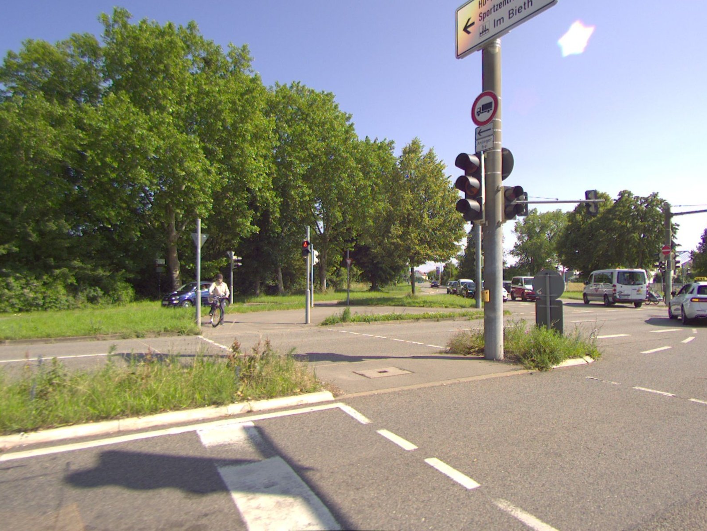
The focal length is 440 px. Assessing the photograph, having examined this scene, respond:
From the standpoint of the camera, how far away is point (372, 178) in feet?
118

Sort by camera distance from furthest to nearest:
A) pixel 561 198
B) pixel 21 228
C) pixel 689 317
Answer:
pixel 561 198, pixel 21 228, pixel 689 317

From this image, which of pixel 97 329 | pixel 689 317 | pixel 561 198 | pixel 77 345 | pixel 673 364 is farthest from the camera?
pixel 561 198

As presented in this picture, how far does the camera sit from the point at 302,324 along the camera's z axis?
15.0 m

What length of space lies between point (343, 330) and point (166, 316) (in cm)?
569

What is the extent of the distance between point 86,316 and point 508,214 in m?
12.9

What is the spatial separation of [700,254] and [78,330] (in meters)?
70.4

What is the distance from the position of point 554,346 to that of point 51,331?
11.9 m

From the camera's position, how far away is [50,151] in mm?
18838

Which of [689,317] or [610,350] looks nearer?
[610,350]

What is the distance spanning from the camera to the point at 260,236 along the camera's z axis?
34.2 m

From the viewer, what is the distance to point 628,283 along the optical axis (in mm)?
26448

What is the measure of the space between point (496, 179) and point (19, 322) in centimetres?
1282

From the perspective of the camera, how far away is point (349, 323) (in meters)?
15.6

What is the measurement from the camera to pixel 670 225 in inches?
2195

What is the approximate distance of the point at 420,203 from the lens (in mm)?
27345

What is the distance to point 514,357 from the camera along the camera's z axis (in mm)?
7495

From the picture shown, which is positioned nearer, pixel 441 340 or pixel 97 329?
pixel 441 340

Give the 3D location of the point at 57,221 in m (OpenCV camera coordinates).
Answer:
(-13.69, -1.98, 19.90)

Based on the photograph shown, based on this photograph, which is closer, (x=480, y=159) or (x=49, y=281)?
(x=480, y=159)

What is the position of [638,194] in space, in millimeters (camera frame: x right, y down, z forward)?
(37307, -8838, 57557)

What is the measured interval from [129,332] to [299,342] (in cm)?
547

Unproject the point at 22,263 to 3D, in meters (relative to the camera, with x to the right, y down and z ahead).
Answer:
(-16.17, -0.08, 21.02)
